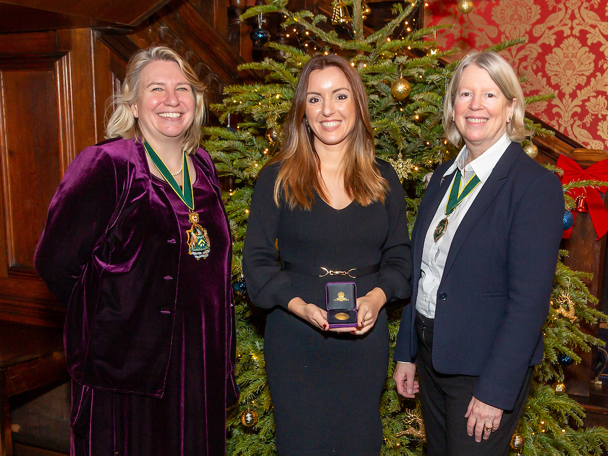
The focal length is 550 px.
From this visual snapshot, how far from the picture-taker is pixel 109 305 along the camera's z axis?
5.41ft

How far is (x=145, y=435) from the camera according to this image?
5.68 ft

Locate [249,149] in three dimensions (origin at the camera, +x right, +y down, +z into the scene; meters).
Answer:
(-0.25, -0.36, 2.49)

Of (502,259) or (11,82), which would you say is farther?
(11,82)

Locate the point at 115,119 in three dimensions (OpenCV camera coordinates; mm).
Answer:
(-605, -348, 1768)

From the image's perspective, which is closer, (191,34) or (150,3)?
(150,3)

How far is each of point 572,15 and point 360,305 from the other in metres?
3.68

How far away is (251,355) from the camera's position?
238cm

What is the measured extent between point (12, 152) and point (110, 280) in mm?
1532

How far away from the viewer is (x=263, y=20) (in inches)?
116

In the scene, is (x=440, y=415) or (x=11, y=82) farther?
(x=11, y=82)

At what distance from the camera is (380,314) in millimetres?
1761

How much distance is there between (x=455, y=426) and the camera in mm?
1543

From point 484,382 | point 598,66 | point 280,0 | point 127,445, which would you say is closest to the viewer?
point 484,382

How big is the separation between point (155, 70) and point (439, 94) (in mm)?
1217

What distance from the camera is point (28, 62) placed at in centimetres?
262

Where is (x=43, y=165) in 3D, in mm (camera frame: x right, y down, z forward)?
(-1265, -305, 2668)

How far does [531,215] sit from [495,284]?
8.4 inches

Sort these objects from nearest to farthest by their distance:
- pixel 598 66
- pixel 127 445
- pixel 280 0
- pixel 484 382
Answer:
1. pixel 484 382
2. pixel 127 445
3. pixel 280 0
4. pixel 598 66

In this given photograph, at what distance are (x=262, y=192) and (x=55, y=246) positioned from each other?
0.63 meters

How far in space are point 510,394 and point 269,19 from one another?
2.65 meters

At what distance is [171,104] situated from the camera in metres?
1.72

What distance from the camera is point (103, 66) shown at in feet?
8.16
